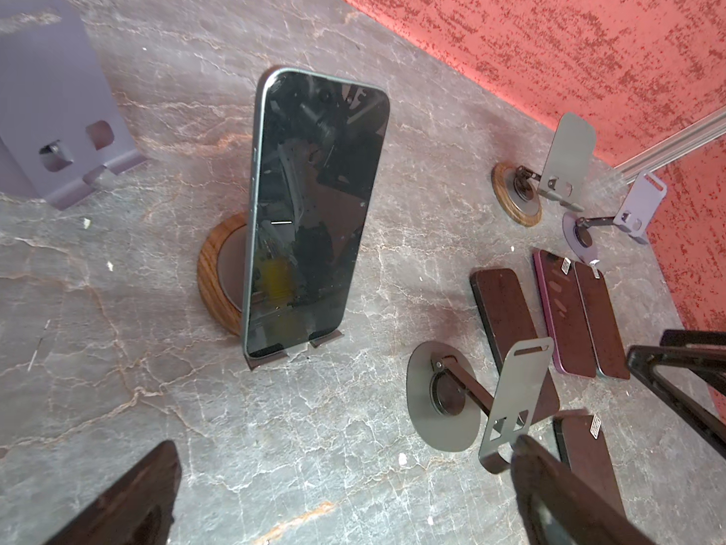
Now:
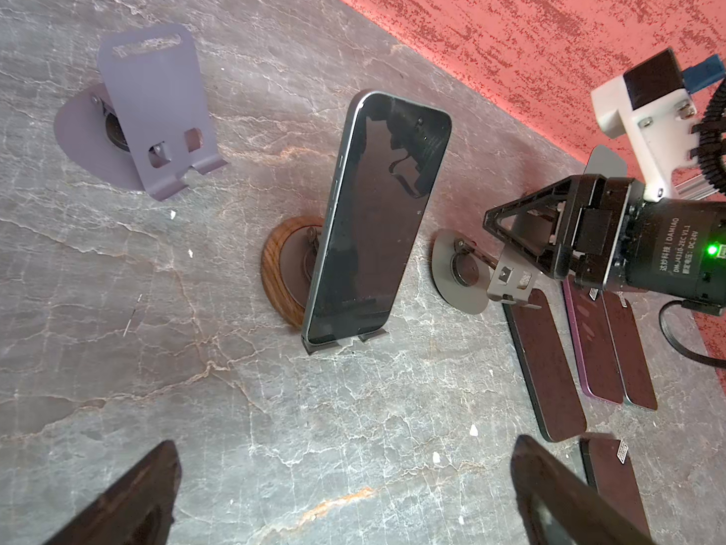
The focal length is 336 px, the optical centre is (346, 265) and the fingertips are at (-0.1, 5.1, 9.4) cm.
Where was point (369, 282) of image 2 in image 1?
[313, 285]
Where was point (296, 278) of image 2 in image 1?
[236, 284]
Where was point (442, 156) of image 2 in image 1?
[380, 138]
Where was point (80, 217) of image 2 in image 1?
out of view
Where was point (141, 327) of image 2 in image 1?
[51, 358]
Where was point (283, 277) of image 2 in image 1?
[221, 284]
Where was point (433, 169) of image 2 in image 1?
[370, 153]
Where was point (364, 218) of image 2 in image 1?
[305, 211]
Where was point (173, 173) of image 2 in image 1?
[79, 176]
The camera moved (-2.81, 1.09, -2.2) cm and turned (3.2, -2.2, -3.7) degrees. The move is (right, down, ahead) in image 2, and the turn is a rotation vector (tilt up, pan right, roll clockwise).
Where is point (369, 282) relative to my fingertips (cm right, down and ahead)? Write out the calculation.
Match in image 1: (313, 285)
Lens distortion: small
With the camera's turn undone = (313, 285) rotated by (-3.2, 2.2, 3.7) degrees = (324, 302)
Shift in x = 324 - 369 = -45 px
Pixels from centre = 324 - 346 = -22 px
Depth = (focal length · move right - pixels from centre · move ahead) / shift = (336 · (-2.81) - (-22) · (-2.2)) / (-45) = (-944.16 - 48.4) / (-45) = -992.56 / (-45) = 22.1 cm
Right of the camera = (x - centre x) · depth / focal length = (369 - 346) · 22.1 / 336 = 1.5 cm
Down from the camera = (y - centre y) · depth / focal length = (282 - 265) · 22.1 / 336 = 1.1 cm
From the fingertips = (right, down, depth) - fingertips = (1.5, 1.1, 22.1) - (-0.1, 5.1, 9.4) = (1.6, -4.0, 12.7) cm
Between the fingers? no
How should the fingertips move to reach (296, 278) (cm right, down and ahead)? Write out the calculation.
Match in image 1: (236, 284)
Lens distortion: small
With the camera's turn undone = (236, 284) rotated by (-3.2, 2.2, 3.7) degrees = (248, 296)
Shift in x = 248 - 296 = -48 px
Pixels from centre = 248 - 346 = -98 px
Depth = (focal length · move right - pixels from centre · move ahead) / shift = (336 · (-2.81) - (-98) · (-2.2)) / (-48) = (-944.16 - 215.6) / (-48) = -1159.76 / (-48) = 24.2 cm
Right of the camera = (x - centre x) · depth / focal length = (296 - 346) · 24.2 / 336 = -3.6 cm
Down from the camera = (y - centre y) · depth / focal length = (278 - 265) · 24.2 / 336 = 0.9 cm
From the fingertips = (right, down, depth) - fingertips = (-3.6, 0.9, 24.2) - (-0.1, 5.1, 9.4) = (-3.5, -4.2, 14.8) cm
Between the fingers? no
